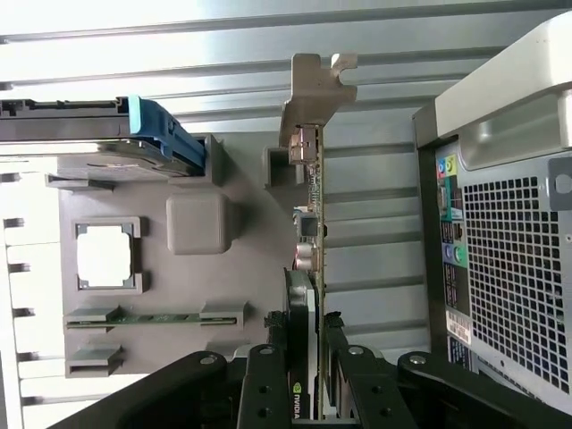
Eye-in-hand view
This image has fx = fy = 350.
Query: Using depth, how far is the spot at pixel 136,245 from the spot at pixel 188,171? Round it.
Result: 4 inches
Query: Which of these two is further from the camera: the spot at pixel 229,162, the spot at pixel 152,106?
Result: The spot at pixel 229,162
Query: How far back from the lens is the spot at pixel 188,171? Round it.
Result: 10 inches
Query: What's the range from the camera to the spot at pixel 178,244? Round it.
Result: 7 inches
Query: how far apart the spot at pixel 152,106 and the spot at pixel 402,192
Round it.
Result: 9 inches
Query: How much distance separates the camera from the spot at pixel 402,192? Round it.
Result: 12 inches
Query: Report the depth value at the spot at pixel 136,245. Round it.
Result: 12 inches
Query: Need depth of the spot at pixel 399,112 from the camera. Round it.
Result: 12 inches
